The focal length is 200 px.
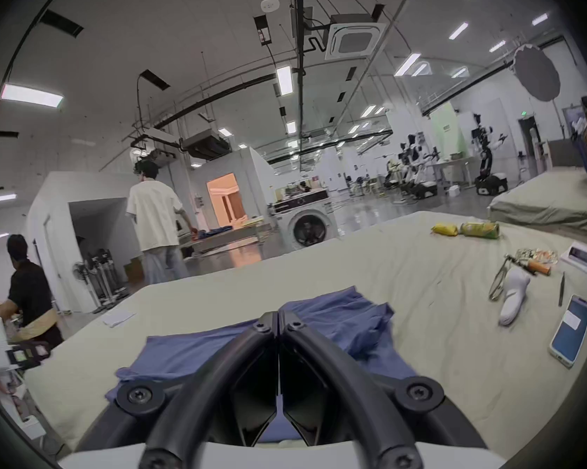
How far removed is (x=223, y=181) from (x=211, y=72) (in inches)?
157.65

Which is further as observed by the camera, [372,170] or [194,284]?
[372,170]

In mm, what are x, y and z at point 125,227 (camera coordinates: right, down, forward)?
(-4756, -150, 4305)

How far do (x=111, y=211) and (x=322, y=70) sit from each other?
8.790 metres

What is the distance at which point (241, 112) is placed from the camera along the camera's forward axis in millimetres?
7481

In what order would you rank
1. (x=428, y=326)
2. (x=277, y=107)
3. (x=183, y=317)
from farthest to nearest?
(x=277, y=107), (x=183, y=317), (x=428, y=326)

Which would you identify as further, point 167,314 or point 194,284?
point 194,284

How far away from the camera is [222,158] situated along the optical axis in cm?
662.2

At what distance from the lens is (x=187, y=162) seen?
6344mm

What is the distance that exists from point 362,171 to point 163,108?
8253 millimetres

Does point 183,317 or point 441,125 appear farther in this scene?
point 441,125

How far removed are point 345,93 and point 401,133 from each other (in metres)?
4.232

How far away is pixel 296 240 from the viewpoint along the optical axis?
2096mm

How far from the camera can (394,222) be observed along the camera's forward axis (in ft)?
3.385

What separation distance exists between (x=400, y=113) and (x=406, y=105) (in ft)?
1.517

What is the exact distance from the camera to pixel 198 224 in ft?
20.819

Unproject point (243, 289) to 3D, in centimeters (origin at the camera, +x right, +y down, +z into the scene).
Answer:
(-20.1, 22.4, 77.0)

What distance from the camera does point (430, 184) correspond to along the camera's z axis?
388.5cm

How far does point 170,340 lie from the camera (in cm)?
47.1

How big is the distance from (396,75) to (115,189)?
843.5 centimetres

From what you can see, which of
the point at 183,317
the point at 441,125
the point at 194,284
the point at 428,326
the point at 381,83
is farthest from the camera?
the point at 381,83

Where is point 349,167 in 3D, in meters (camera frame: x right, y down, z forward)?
(2.423, -2.855, 8.029)

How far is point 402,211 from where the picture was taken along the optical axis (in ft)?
12.318
